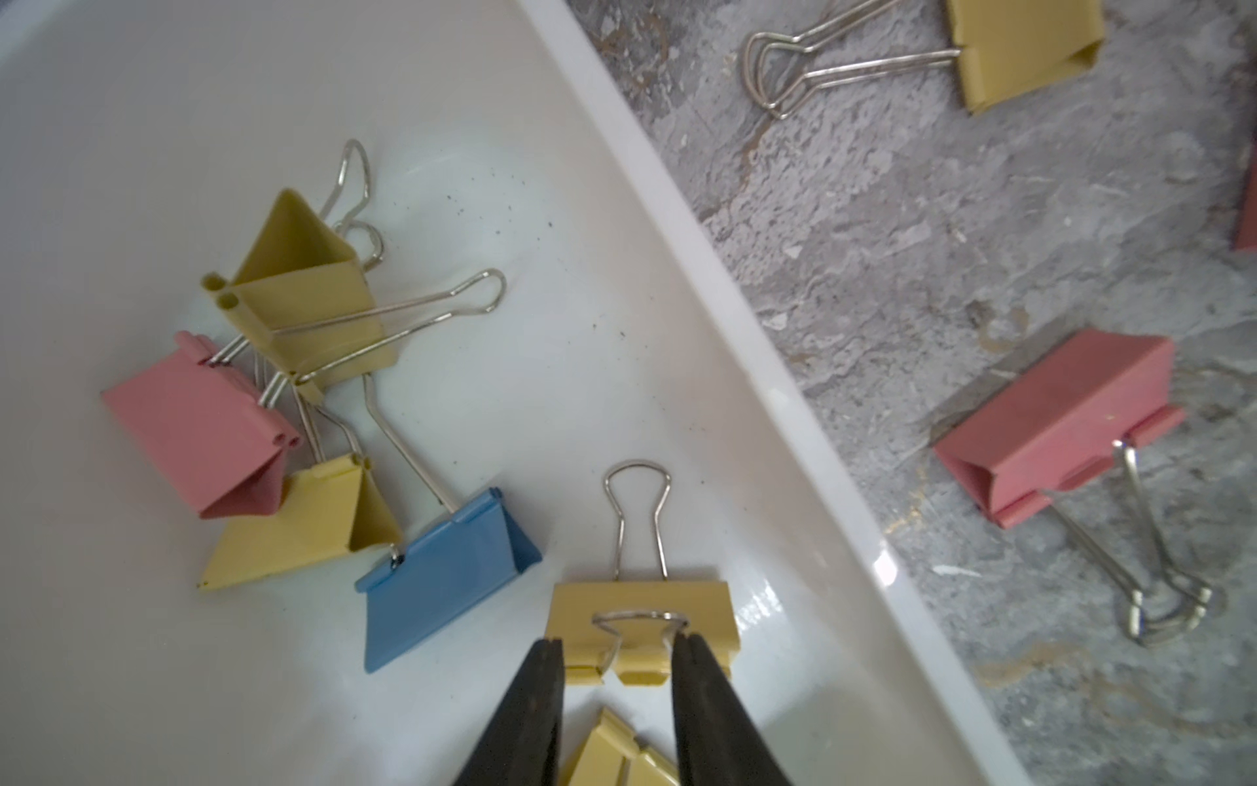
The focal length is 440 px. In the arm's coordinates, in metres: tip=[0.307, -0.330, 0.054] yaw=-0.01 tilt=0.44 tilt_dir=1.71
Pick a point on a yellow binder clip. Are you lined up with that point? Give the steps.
Yellow binder clip: pixel (604, 615)
Going straight down, the gripper lands at: (624, 590)
Error right in the picture ≈ -0.005 m
Error up in the picture ≈ -0.005 m
Picture right, in the arm's axes = (cos(yaw), sin(yaw)) = (cos(-0.01), sin(-0.01)) = (1.000, -0.010)
Picture up, in the arm's axes = (-sin(yaw), cos(yaw)) = (0.010, 1.000)
Move = error right × picture right + error up × picture up = -0.005 × (1.000, -0.010) + (-0.005) × (0.010, 1.000) = (-0.005, -0.005) m
Goal = tip + move = (0.307, -0.330) + (-0.005, -0.005) = (0.302, -0.335) m
Distance to move = √((-0.005)² + (-0.005)²) = 0.007 m
Lined up (within 0.02 m)? 0.007 < 0.02, so yes
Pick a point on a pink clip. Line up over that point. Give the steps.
Pink clip: pixel (216, 443)
Going straight down, the gripper lands at: (624, 590)
Error right in the picture ≈ -0.103 m
Error up in the picture ≈ 0.040 m
Picture right, in the arm's axes = (cos(yaw), sin(yaw)) = (cos(-0.01), sin(-0.01)) = (1.000, -0.010)
Picture up, in the arm's axes = (-sin(yaw), cos(yaw)) = (0.010, 1.000)
Move = error right × picture right + error up × picture up = -0.103 × (1.000, -0.010) + 0.040 × (0.010, 1.000) = (-0.103, 0.041) m
Goal = tip + move = (0.307, -0.330) + (-0.103, 0.041) = (0.204, -0.289) m
Distance to move = √((-0.103)² + 0.041²) = 0.111 m
Lined up already (within 0.02 m)? 0.111 ≥ 0.02, so no
